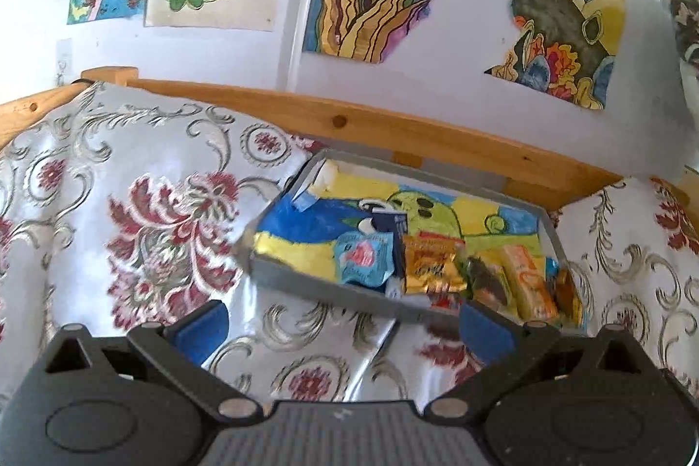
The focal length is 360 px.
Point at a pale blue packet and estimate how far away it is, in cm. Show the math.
Position in the image: (364, 256)
Edge pixels: (335, 259), (393, 259)
Apparent span = 393 - 335 = 58 px
Actual span ≈ 6.2 cm
Depth = focal length · actual span / apparent span = 360 · 6.2 / 58 = 38.5 cm
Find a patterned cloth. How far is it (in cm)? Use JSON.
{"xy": [110, 219], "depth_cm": 29.6}
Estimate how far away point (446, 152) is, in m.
0.51
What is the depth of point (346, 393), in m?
0.27
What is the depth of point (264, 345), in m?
0.33
